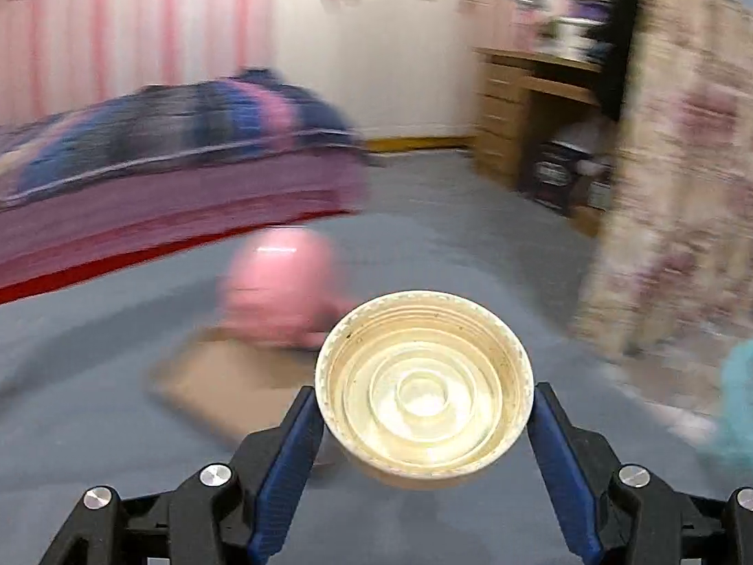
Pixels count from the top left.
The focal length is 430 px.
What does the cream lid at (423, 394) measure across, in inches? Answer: 2.3
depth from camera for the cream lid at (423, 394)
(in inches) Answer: 4.5
